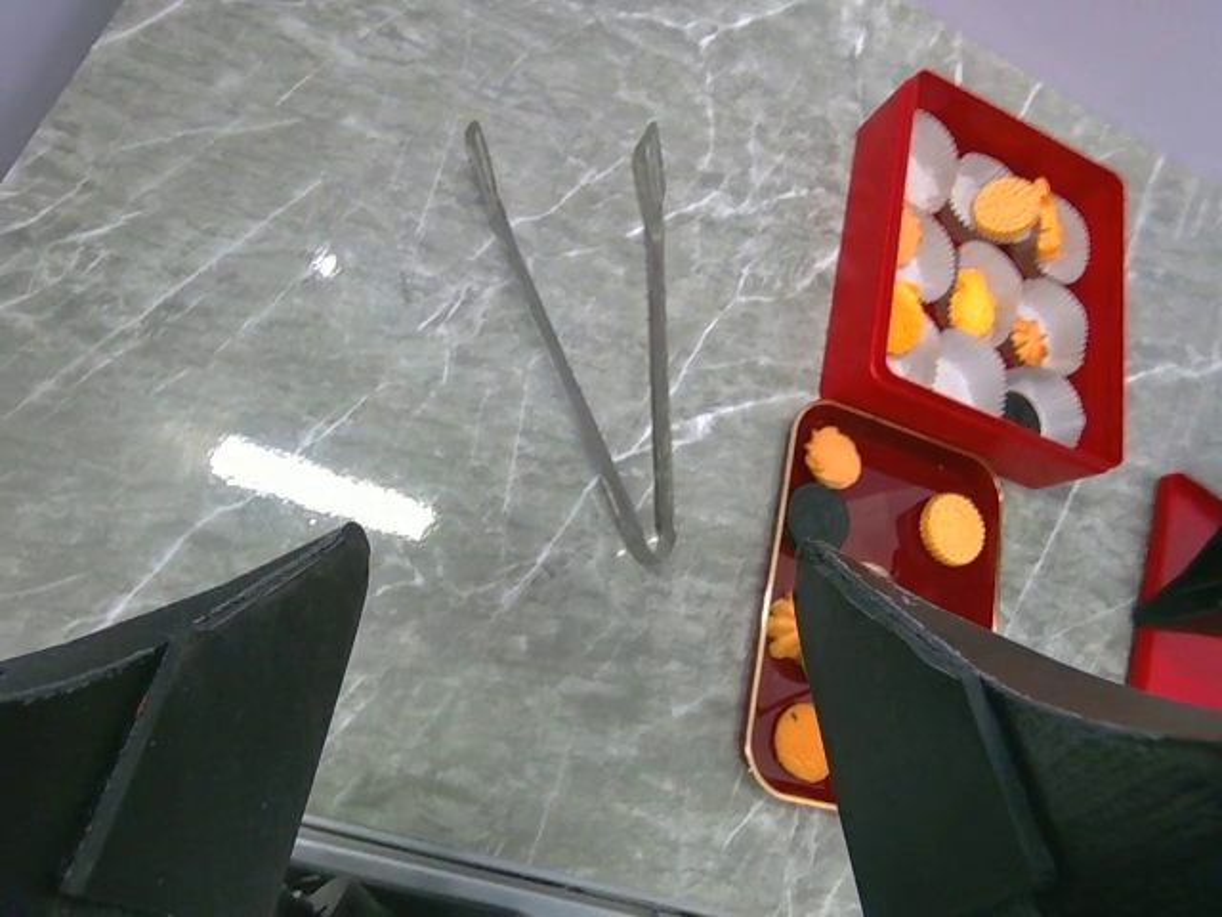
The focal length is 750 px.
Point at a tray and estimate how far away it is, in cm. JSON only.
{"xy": [905, 467], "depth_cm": 50.4}
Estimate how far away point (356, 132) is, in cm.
43.6
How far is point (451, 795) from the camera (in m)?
0.369
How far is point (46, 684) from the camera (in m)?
0.071
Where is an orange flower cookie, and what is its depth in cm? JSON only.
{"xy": [795, 740], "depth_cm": 42.6}
